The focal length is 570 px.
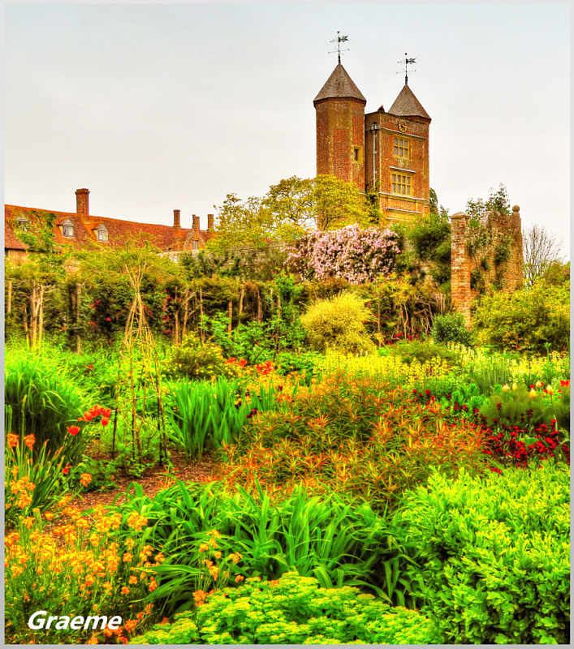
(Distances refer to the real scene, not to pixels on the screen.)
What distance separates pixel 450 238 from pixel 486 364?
850cm

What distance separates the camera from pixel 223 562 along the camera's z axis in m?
2.55

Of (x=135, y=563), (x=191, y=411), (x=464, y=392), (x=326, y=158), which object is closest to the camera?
(x=135, y=563)

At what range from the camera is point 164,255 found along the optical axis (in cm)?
1798

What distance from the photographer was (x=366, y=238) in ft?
55.2

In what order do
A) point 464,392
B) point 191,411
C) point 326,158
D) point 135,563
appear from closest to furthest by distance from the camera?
point 135,563
point 191,411
point 464,392
point 326,158

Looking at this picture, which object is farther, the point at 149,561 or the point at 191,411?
the point at 191,411

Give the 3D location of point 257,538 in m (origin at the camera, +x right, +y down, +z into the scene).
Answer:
(-0.14, 1.03, 2.78)

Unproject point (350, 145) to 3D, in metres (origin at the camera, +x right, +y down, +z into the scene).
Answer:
(2.94, -8.32, 26.73)

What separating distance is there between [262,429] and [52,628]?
1.93 metres

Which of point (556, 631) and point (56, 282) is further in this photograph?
point (56, 282)

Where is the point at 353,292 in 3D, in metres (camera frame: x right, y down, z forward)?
(1.46, -0.70, 12.63)

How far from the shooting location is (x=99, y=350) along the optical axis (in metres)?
9.68

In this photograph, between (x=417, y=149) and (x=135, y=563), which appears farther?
(x=417, y=149)

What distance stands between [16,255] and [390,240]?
1148 cm

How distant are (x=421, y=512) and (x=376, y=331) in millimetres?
10076

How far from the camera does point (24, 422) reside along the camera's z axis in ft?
13.5

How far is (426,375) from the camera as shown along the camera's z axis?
6848 millimetres

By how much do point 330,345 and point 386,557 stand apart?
7.49 metres

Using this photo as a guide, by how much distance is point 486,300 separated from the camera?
35.6 ft

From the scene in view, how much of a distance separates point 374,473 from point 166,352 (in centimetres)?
543

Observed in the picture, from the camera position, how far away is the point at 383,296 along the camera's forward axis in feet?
42.4

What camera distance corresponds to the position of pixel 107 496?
3.92 metres
